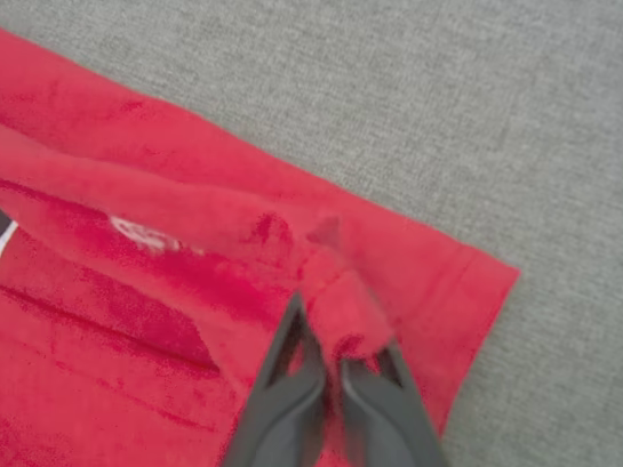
[request] Say the depth of pixel (88, 107). Use cm.
[reply] It's 18.6 centimetres away.
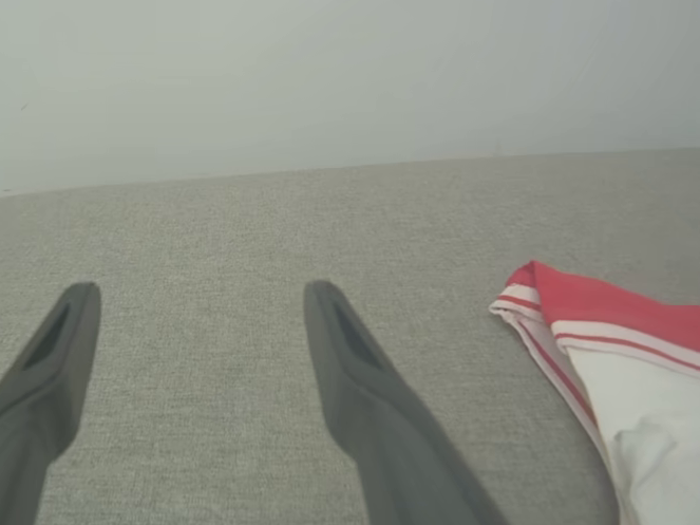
[request] Say the depth of pixel (608, 139). Use cm.
[reply] It's 70.6 centimetres away.
